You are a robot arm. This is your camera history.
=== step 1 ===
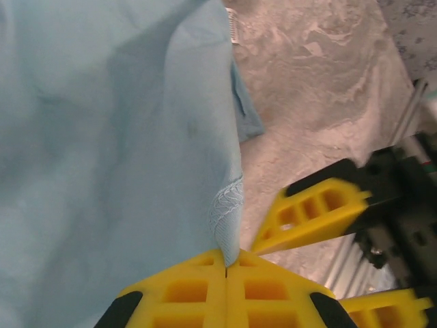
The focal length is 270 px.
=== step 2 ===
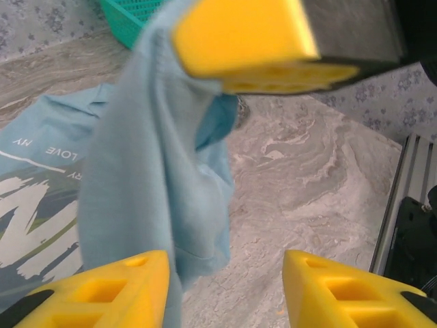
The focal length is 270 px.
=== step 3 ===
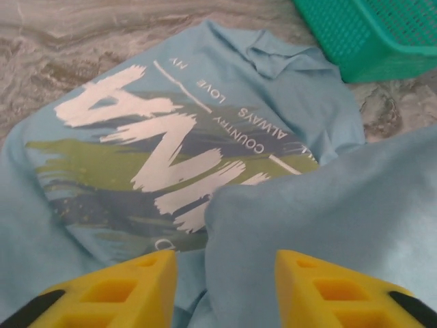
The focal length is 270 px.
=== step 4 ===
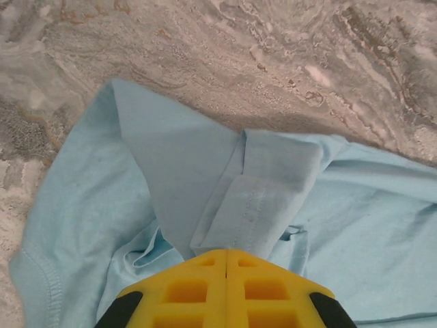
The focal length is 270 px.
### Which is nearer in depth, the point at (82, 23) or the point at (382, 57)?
point at (82, 23)

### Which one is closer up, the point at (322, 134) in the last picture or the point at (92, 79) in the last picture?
point at (92, 79) in the last picture

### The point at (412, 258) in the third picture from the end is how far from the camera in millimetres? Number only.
371

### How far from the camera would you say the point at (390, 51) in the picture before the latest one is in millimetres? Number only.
353

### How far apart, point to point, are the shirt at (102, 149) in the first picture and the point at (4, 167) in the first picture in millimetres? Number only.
58

